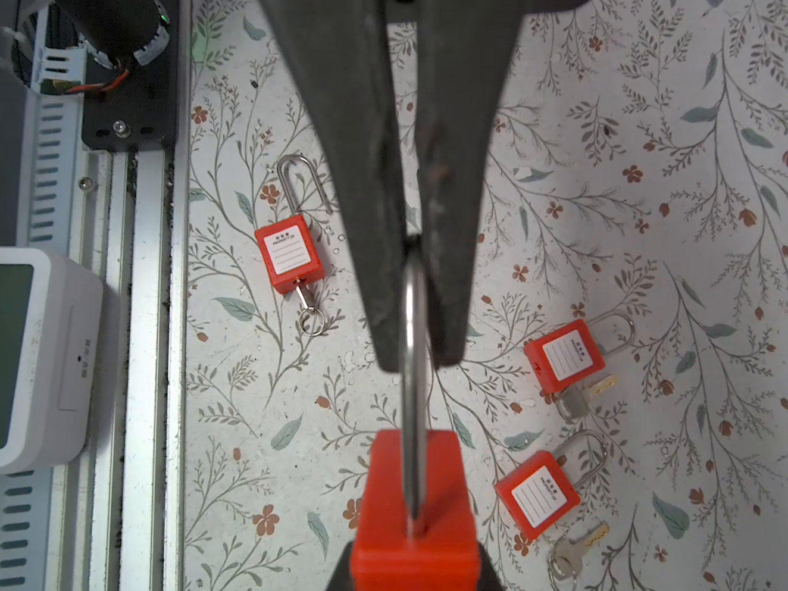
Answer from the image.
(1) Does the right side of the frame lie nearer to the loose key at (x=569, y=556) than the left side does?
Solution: yes
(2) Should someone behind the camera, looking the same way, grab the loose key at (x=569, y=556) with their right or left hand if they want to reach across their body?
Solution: left
